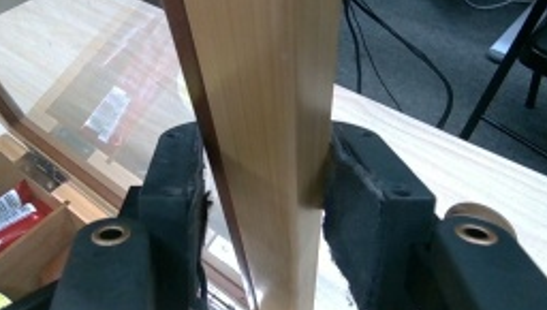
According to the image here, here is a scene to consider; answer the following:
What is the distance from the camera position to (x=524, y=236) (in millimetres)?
361

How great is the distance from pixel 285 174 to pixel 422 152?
0.346m

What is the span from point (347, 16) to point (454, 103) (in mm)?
523

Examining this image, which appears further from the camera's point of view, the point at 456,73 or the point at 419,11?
the point at 419,11

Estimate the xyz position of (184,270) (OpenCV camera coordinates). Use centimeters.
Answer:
(-1.4, 1.8, 7.2)

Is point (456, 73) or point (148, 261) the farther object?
point (456, 73)

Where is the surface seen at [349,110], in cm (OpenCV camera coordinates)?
(6.9, -4.2, 44.0)

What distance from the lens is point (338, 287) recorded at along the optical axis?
32.1 cm

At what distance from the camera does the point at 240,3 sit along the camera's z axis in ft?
0.206

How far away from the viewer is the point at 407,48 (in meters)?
1.595

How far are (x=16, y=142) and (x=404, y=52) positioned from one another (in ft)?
4.799

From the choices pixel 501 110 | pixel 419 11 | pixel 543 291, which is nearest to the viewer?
pixel 543 291

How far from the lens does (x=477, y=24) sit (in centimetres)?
170.2

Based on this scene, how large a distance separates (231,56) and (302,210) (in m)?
0.039

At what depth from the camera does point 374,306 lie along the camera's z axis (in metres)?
0.083

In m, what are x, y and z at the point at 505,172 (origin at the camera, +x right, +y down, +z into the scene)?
(0.188, 0.013, 0.402)

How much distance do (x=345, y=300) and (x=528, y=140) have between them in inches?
47.85

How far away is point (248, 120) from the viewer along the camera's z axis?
0.264 ft

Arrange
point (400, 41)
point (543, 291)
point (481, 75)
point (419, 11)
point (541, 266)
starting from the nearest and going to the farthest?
point (543, 291), point (541, 266), point (481, 75), point (400, 41), point (419, 11)

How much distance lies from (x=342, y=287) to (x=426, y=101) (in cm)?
120.2

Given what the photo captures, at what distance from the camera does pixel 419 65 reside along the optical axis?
1.536 m

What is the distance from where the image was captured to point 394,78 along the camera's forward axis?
148.6 centimetres

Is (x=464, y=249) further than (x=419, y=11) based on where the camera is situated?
No
